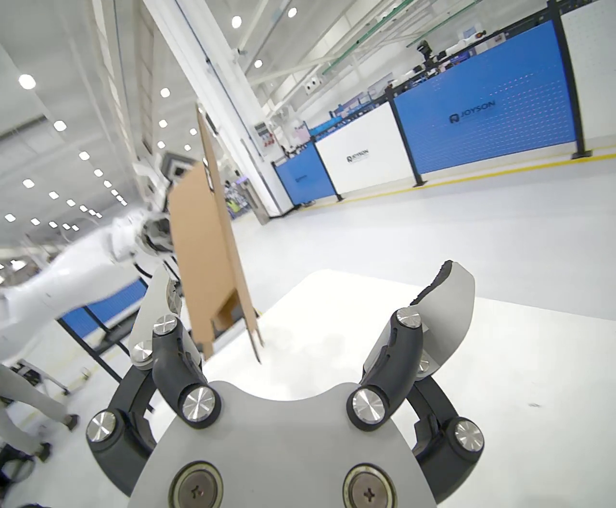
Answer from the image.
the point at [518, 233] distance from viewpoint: 1.3 metres
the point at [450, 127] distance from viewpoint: 2.1 metres
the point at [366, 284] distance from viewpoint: 0.6 metres
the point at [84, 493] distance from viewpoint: 1.2 metres
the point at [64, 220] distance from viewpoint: 4.9 metres
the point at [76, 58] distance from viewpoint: 3.0 metres
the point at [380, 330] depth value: 0.4 metres
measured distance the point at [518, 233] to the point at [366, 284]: 1.4 metres
